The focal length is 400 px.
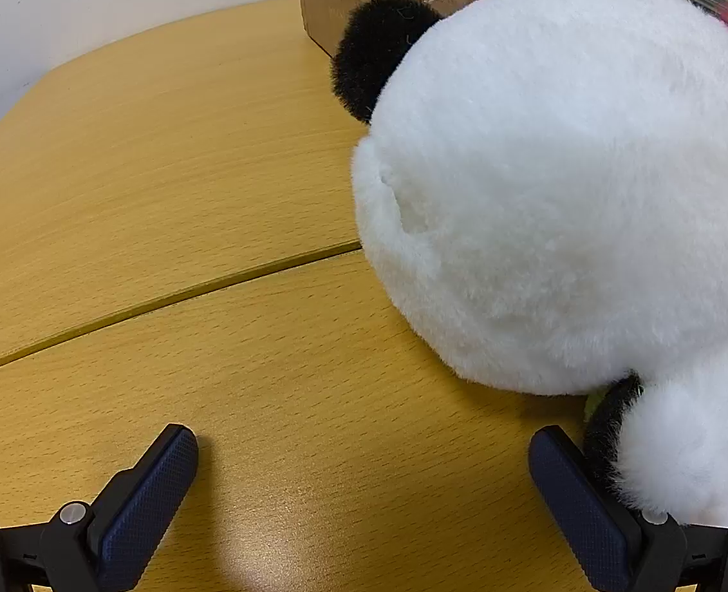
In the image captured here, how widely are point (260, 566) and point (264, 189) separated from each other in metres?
0.171

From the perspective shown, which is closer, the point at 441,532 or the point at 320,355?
the point at 441,532

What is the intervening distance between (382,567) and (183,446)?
0.067 meters

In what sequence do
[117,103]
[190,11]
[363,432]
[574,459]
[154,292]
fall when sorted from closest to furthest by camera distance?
1. [574,459]
2. [363,432]
3. [154,292]
4. [117,103]
5. [190,11]

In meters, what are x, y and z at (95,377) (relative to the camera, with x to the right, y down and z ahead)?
(-0.110, 0.032, 0.133)

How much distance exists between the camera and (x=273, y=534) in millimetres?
101

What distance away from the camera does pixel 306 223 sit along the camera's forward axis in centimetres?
18.2

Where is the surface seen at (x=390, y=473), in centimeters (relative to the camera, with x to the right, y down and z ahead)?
(0.8, 5.4, 11.3)

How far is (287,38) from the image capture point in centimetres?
38.8

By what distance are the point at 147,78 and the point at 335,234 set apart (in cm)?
35.6

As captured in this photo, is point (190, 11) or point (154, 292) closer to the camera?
point (154, 292)

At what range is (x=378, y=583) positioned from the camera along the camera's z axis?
0.091m

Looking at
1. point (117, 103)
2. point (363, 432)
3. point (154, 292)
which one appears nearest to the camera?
point (363, 432)

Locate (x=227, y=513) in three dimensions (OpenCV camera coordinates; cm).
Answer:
(-4.2, 6.7, 10.4)

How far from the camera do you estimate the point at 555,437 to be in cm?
9.5

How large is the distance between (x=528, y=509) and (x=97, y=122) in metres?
0.425

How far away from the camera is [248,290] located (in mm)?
159

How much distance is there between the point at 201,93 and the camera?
292 mm

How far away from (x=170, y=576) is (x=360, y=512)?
65mm

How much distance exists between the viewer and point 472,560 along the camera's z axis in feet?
0.310

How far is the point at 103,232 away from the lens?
186mm

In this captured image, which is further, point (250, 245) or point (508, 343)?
point (250, 245)

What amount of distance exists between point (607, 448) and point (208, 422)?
0.396ft
